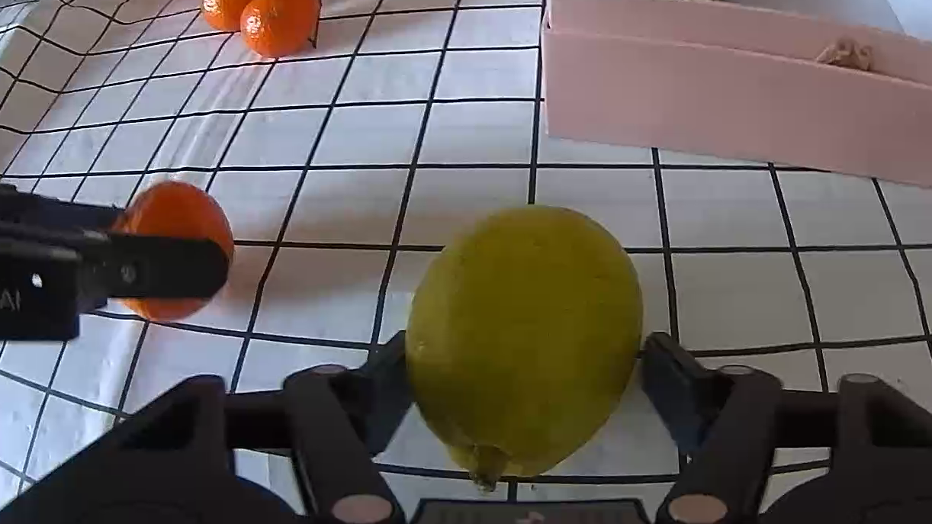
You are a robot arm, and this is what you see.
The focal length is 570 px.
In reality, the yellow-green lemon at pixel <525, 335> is 55 mm wide.
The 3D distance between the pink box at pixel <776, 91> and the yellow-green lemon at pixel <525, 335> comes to 136 mm.
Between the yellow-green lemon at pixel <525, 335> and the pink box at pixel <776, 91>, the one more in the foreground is the yellow-green lemon.
